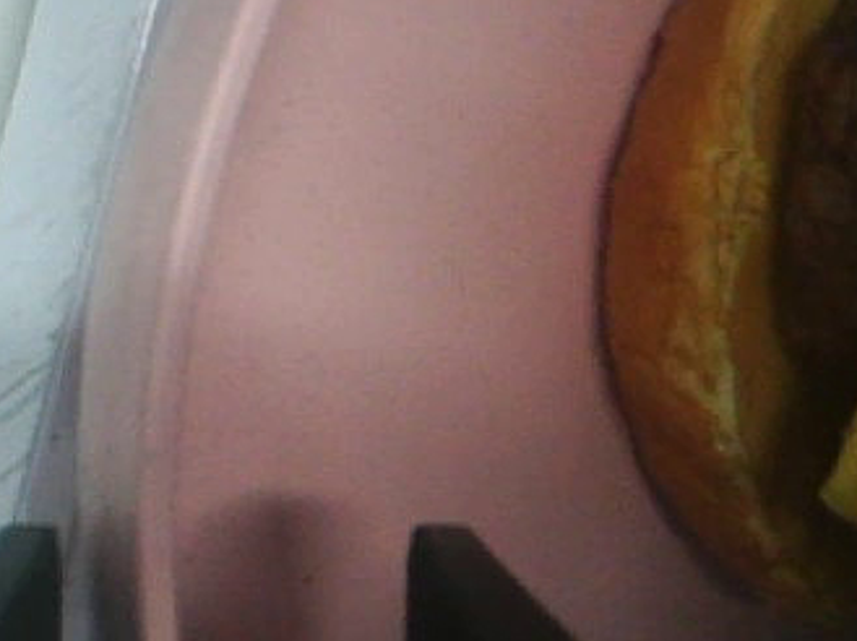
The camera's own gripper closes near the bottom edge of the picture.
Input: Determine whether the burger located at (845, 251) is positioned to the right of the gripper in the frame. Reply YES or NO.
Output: YES
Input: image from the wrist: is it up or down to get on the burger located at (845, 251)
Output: Up
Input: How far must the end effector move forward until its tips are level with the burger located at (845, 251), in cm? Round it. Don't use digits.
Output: Four centimetres
